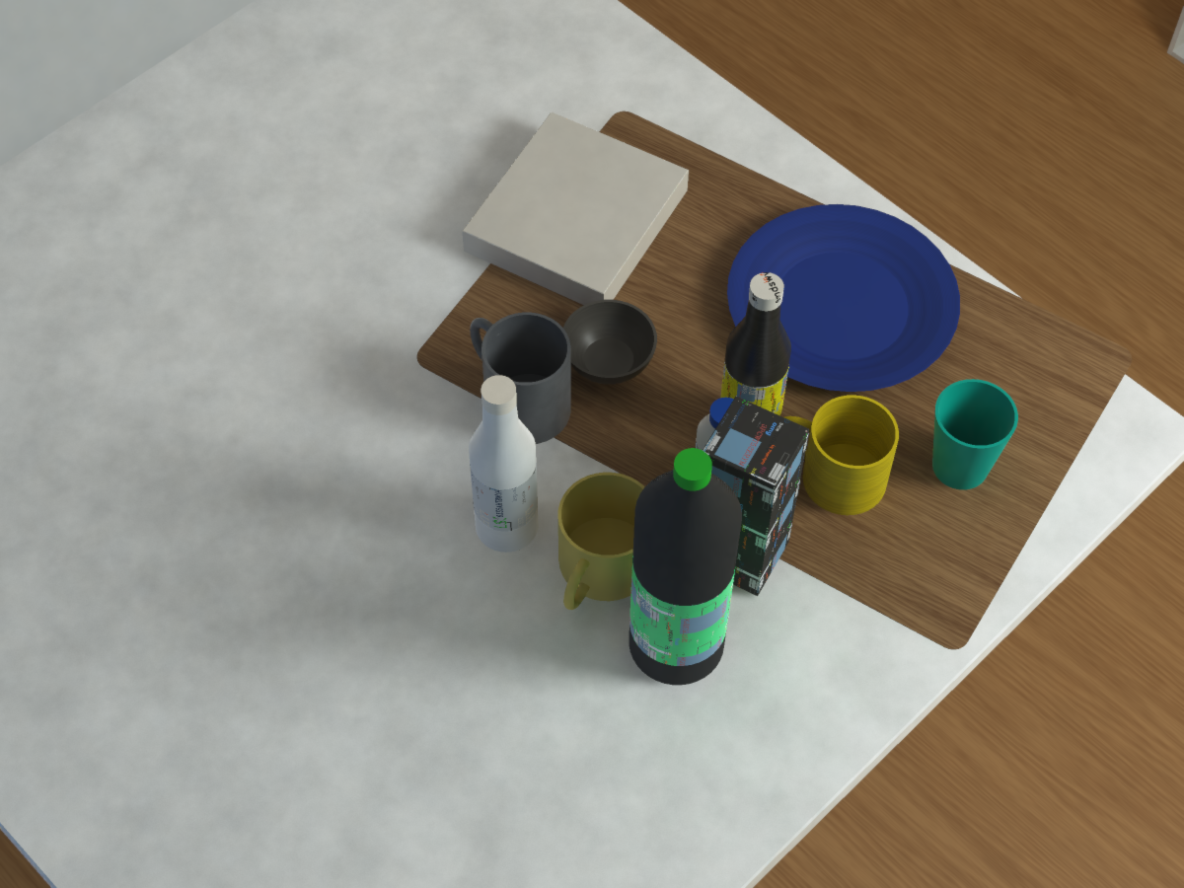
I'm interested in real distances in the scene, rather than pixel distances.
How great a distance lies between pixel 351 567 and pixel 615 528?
0.824 ft

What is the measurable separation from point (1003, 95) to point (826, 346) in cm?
157.2

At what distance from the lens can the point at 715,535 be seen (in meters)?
1.60

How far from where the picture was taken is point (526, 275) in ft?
6.68

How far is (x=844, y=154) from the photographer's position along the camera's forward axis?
3.33m

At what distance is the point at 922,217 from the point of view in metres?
3.26

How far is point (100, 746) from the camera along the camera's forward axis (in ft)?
5.79

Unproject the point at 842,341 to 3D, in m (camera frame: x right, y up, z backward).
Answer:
(0.252, 0.103, -1.997)

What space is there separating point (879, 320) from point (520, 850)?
66.4 cm

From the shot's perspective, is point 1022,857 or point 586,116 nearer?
point 586,116

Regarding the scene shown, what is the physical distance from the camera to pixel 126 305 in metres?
2.02

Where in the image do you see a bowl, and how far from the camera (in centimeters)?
(610,340), 199.6 centimeters

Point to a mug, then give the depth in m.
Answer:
(851, 443), 1.929 m

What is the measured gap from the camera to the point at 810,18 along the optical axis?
11.483 ft

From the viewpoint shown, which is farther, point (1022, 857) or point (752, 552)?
point (1022, 857)

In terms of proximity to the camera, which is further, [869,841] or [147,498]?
[869,841]

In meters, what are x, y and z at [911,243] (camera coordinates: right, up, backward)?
(0.330, 0.208, -2.048)

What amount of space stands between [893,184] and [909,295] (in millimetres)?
1315

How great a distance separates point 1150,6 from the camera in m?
3.52
